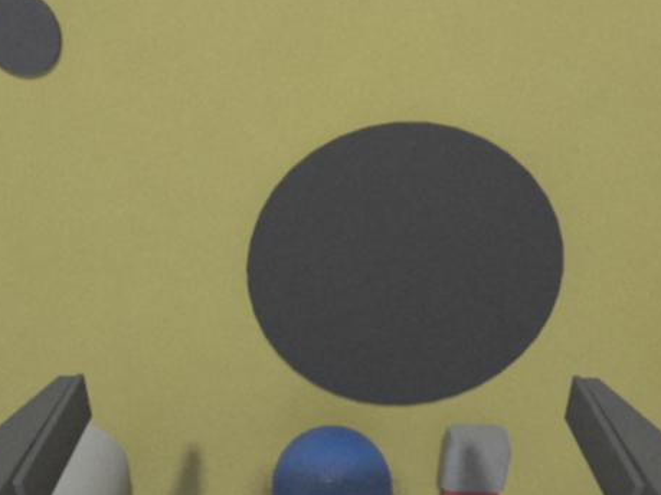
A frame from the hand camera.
**how far away is the ball located at (331,478) from the camera in this shot
(in cm) Return JSON.**
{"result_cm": 20.0}

**Report the depth value at the coin located at (18,30). (in cm) Return JSON.**
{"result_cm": 17.2}

**Quick one: depth of the coaster located at (405,264) in cm? Return JSON.**
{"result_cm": 20.0}

**Which is at less depth: point (195,89) or point (264,393)? Return JSON.**
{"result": "point (195,89)"}

**what is distance of the plug located at (474,464) to the camera
(in cm) Return JSON.**
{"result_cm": 22.6}

**Tell me how far it is between the coin located at (18,30) and the coaster located at (405,264). (in cm) Return JSON.**
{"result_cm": 13.2}

**Let me know the depth of point (498,344). (in cm) Return JSON.**
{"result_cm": 21.3}

**Distance of point (363,402) from the lens in cm? Return JSON.**
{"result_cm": 22.9}

